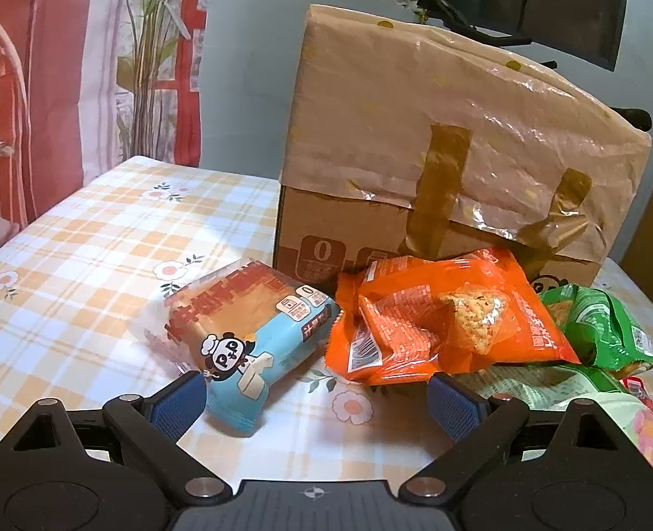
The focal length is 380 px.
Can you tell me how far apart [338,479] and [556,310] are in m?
0.175

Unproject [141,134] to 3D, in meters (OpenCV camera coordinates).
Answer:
(-0.337, -0.246, 0.601)

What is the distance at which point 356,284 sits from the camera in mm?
281

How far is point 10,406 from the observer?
15.9 cm

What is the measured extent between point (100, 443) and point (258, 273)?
0.585 feet

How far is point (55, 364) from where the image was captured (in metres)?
0.197

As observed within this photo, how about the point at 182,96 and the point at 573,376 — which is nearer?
the point at 573,376

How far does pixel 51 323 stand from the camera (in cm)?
22.5

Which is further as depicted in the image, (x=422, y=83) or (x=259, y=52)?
(x=259, y=52)

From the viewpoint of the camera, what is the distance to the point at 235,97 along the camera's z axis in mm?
1098

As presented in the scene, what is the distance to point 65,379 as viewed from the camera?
0.624ft

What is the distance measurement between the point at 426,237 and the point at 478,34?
1.086m

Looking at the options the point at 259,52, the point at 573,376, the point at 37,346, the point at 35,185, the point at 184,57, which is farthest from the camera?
the point at 259,52

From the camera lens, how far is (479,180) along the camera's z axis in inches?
9.88

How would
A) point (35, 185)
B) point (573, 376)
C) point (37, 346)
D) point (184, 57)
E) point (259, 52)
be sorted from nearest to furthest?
1. point (573, 376)
2. point (37, 346)
3. point (35, 185)
4. point (184, 57)
5. point (259, 52)

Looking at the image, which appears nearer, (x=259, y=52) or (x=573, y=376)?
(x=573, y=376)

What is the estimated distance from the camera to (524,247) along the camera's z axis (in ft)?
0.877

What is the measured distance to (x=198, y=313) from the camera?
211 mm

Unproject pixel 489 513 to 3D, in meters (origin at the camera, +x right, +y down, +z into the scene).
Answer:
(0.027, 0.040, 0.047)

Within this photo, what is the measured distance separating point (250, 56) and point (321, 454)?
1190mm

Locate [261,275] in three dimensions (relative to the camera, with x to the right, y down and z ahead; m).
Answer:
(-0.044, 0.007, 0.249)

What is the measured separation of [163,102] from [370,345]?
2.163ft

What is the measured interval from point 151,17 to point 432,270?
2.064 ft
